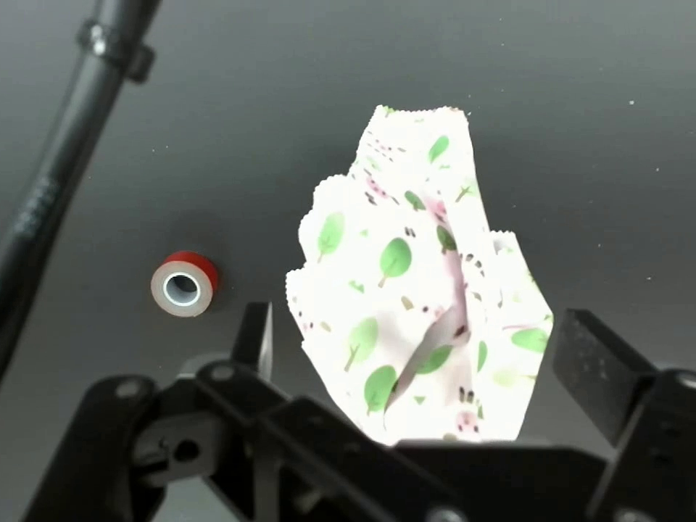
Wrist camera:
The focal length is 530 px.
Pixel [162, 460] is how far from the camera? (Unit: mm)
Close to 110 millimeters.
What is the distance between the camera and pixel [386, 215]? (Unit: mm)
About 214 millimeters.
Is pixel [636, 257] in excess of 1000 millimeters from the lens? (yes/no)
no
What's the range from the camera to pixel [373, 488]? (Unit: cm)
The depth is 7.5 centimeters.
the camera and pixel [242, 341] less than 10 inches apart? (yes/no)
yes
